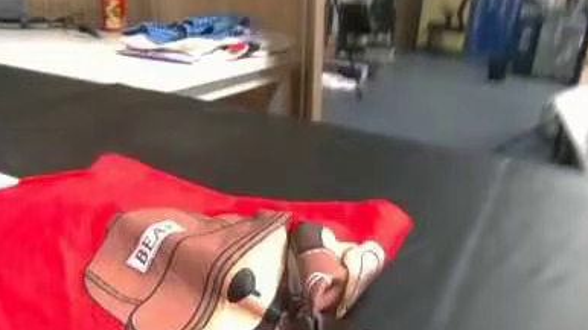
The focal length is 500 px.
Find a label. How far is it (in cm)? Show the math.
Location: (162, 228)
Edge pixels: (132, 266), (172, 221)
Size in pixels = sqrt((172 - 132)^2 + (266 - 221)^2) = 60 px
Real size: about 3.0 cm
Depth = focal length * real size / size in pixels = 500 * 3.0 / 60 = 25.0 cm
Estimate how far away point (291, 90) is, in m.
1.242
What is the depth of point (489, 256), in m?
0.312
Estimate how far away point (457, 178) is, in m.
0.416
